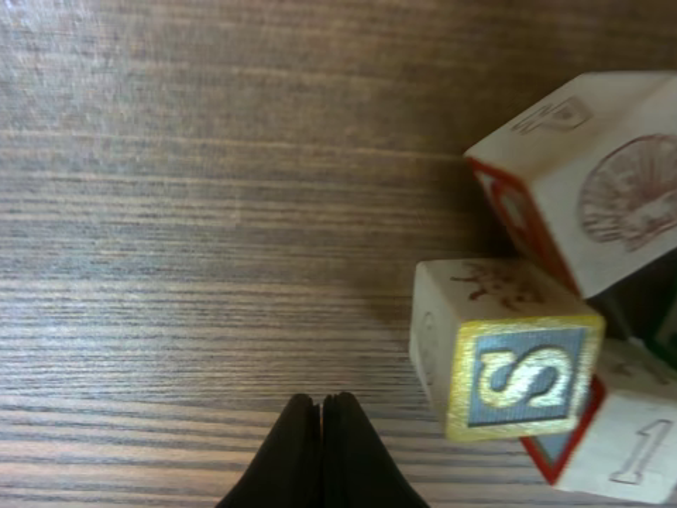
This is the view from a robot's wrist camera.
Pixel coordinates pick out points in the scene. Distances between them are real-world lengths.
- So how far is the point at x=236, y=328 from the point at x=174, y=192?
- 3.7 cm
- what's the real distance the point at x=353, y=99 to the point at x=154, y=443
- 10.7 cm
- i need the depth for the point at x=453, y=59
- 9.8 cm
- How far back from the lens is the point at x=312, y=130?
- 10.1 cm
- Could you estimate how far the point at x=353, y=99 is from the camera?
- 9.9 cm
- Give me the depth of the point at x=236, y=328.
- 11.7 cm
